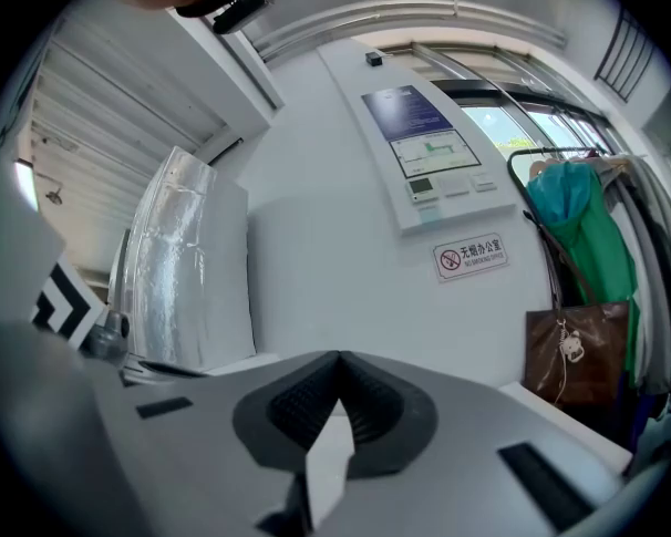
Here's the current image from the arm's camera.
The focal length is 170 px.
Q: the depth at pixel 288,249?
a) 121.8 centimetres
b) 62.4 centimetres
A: b)
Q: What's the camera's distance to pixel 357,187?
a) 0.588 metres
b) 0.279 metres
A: a)
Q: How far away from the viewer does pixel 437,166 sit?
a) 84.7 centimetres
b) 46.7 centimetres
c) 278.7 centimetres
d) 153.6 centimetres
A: b)
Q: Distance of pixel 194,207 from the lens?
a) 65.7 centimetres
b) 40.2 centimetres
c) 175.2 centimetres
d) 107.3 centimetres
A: b)
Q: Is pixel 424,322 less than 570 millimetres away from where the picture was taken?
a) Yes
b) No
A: a)
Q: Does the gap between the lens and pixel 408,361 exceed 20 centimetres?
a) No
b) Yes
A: b)
